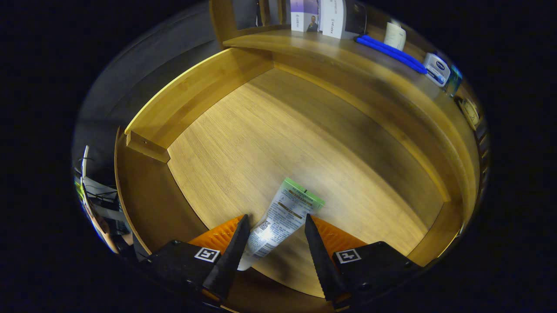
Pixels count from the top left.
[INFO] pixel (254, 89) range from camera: 0.215 m.
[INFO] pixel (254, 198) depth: 0.159 m.
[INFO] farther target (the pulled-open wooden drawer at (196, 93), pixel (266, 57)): Pixel (266, 57).
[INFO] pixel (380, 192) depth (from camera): 0.147 m.
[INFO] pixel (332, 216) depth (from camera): 0.145 m.
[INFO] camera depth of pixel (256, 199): 0.158 m.
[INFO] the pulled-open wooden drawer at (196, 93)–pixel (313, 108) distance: 0.184 m.
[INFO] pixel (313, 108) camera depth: 0.194 m.
